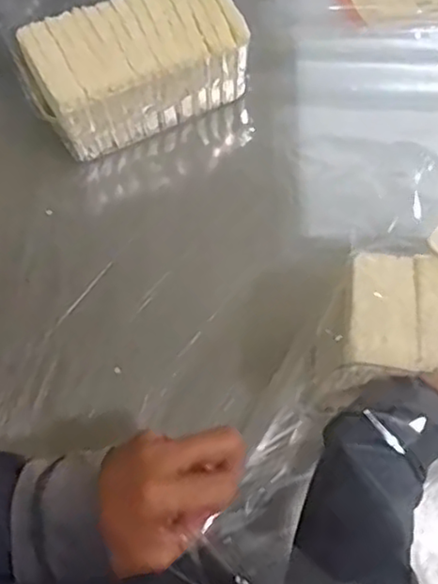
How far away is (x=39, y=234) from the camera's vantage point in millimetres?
660

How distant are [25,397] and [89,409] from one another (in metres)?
0.06

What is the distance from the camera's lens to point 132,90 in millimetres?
608

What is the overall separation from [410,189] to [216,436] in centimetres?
35.7

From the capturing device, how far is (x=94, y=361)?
2.021 feet

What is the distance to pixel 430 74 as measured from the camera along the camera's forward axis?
65.6cm

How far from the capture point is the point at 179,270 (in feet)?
2.11

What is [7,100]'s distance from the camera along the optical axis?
715 mm

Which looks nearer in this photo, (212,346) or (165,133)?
(212,346)

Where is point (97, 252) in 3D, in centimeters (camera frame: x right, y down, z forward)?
(-11.5, -3.9, 65.2)

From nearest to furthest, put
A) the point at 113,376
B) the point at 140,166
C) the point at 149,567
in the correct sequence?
the point at 149,567
the point at 113,376
the point at 140,166

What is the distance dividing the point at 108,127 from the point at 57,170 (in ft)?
0.26

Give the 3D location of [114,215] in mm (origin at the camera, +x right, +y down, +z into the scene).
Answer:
(-102, -76, 664)

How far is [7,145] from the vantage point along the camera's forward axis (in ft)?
2.29

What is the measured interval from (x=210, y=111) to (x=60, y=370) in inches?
11.69

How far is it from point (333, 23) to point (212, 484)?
0.51 meters

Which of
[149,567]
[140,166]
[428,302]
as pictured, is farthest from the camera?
[140,166]

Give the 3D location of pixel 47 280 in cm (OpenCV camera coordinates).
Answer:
(-16.0, -1.2, 64.5)

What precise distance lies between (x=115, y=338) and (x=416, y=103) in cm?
37.8

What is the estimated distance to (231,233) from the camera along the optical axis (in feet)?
2.13

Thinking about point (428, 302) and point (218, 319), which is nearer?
point (428, 302)

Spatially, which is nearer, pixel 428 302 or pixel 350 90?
pixel 428 302

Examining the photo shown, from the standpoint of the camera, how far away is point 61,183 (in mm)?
674
